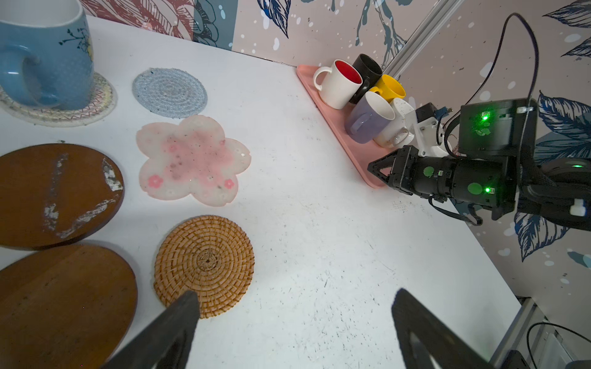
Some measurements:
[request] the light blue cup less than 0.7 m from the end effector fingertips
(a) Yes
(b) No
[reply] (a)
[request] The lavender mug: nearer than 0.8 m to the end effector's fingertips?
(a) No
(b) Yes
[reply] (b)
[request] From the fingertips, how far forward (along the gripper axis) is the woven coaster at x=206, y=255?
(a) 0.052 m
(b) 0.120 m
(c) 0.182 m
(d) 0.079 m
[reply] (b)
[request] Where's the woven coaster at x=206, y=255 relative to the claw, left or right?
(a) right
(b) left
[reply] (b)
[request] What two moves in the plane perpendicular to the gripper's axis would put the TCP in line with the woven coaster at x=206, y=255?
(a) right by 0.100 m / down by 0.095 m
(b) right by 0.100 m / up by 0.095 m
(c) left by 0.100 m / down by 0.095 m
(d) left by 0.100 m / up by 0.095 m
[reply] (c)
